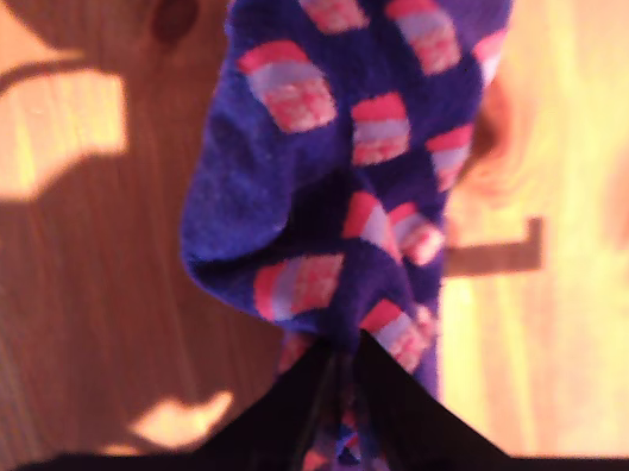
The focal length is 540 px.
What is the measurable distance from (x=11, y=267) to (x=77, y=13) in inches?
2.87

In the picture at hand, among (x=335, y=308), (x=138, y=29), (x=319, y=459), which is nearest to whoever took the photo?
(x=319, y=459)

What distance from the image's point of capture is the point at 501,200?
0.177 metres

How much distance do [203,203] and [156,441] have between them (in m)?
0.086

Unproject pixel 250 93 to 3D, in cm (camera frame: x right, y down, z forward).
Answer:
(-1.5, -3.3, 12.4)

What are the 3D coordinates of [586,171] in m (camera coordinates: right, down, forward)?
(0.092, -0.022, 0.180)

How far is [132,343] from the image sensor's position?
0.547ft

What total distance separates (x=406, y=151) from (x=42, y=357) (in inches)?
4.75

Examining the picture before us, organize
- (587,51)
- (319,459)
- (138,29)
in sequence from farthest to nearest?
(587,51) > (138,29) > (319,459)

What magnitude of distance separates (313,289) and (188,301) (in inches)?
2.27

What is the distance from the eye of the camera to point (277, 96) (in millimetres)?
124

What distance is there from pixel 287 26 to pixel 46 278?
99mm

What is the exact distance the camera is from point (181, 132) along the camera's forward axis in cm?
15.8

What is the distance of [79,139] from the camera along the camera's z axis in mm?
155

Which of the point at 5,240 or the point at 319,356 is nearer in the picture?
the point at 319,356

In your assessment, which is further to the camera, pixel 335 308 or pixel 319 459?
pixel 335 308

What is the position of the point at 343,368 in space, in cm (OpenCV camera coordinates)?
(0.6, 2.9, 11.9)

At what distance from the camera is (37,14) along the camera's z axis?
0.485ft

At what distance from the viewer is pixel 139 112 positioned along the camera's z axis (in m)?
0.156

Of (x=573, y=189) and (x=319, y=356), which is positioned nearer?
(x=319, y=356)

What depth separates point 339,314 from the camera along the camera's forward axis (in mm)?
122

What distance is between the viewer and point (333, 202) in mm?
130

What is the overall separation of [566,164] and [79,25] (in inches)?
6.08
